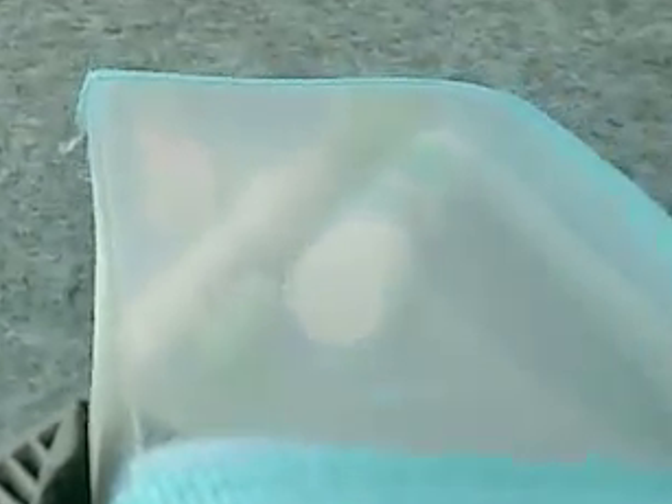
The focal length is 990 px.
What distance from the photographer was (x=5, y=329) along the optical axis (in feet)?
0.816

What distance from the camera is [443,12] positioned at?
34.8 cm

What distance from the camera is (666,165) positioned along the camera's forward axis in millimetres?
292

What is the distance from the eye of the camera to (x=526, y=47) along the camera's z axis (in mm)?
333

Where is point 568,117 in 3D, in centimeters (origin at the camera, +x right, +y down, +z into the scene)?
(6.8, -4.0, 30.7)

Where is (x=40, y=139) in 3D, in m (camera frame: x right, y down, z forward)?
(-0.093, -0.036, 0.304)

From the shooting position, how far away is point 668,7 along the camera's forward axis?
346 millimetres

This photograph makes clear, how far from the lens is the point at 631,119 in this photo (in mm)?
306

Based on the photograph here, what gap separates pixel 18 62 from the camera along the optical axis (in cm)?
33.3

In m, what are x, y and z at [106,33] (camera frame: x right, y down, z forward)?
(-0.081, -0.077, 0.344)

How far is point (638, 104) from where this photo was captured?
1.020 ft

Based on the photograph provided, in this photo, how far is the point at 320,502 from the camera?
0.097 metres
